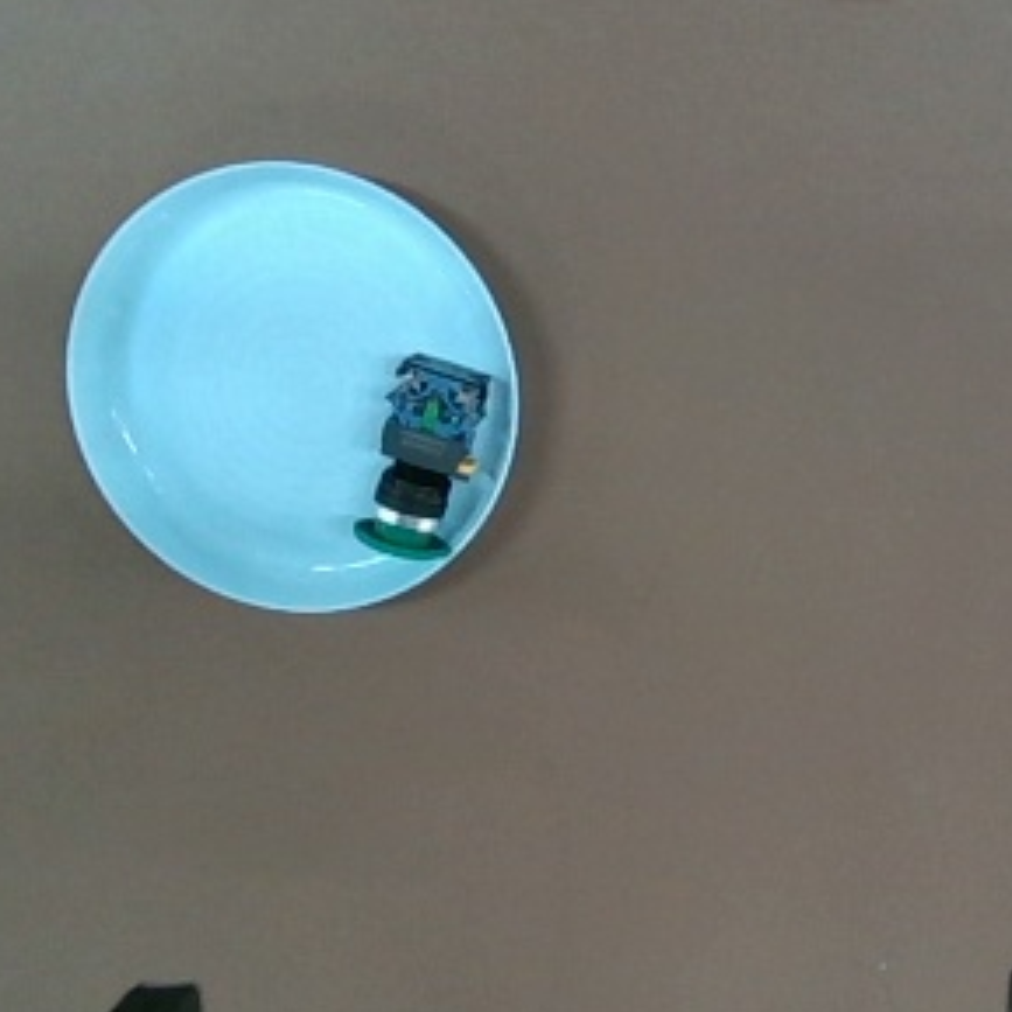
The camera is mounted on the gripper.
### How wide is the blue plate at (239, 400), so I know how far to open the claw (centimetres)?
Best guess: 18.3 centimetres.

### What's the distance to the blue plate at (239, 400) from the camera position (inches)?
Roughly 22.1 inches from the viewpoint.

